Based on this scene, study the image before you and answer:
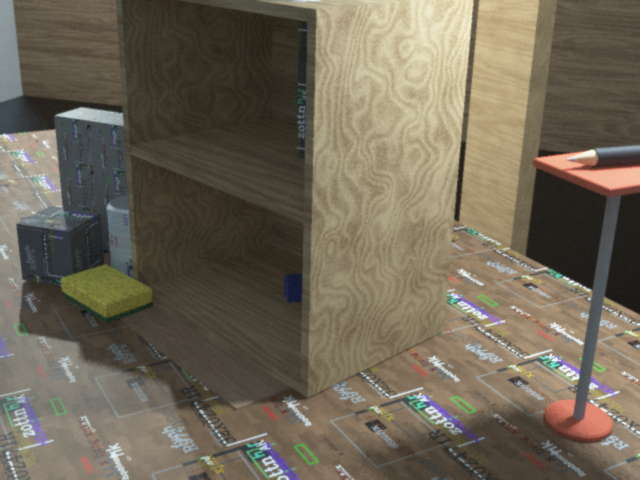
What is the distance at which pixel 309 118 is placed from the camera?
32.18 inches

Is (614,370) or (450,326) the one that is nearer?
(614,370)

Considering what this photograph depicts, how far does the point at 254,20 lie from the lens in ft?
3.779

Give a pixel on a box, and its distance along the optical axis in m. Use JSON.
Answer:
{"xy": [59, 244], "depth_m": 1.149}

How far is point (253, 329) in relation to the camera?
104.5cm

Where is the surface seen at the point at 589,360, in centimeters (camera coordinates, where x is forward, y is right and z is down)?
(86.4, 27.3, 12.2)

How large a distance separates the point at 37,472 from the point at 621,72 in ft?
12.914

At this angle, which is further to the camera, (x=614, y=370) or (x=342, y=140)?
(x=614, y=370)

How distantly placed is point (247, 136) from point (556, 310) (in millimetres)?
475

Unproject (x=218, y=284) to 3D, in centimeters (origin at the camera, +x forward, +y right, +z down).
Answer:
(116.4, -13.9, 6.1)

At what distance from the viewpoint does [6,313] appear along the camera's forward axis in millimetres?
1100

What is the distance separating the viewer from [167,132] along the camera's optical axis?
110.5 cm

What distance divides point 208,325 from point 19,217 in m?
0.541

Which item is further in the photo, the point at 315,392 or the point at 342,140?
the point at 315,392

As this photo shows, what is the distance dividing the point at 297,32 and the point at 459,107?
0.287 m

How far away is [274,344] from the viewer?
101.2 centimetres

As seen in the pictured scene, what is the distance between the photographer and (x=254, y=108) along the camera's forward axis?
3.924ft

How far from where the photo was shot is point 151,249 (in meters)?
1.141
